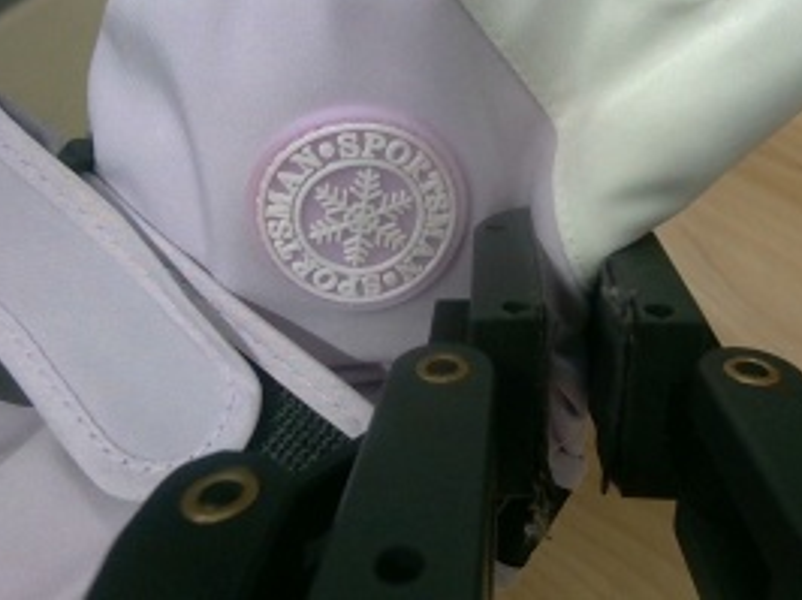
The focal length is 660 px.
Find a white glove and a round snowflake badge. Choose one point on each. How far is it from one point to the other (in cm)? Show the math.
White glove: pixel (408, 55), depth ≈ 7.9 cm
Round snowflake badge: pixel (360, 206), depth ≈ 8.4 cm
Gap in the image plane ≈ 1.9 cm
Depth gap = 8.4 − 7.9 = 0.5 cm
Total distance = √(gap in the image plane² + depth gap²) = √(1.9² + 0.5²) = 2.0 cm
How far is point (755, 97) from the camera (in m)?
0.083
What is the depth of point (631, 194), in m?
0.090
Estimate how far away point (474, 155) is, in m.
0.087
